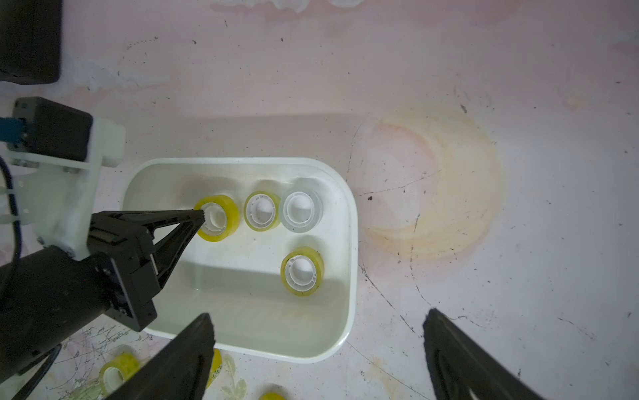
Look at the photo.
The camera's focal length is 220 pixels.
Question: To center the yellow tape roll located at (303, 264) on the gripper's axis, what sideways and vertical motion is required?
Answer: 17 millimetres to the left, then 92 millimetres down.

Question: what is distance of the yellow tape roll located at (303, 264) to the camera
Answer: 257 millimetres.

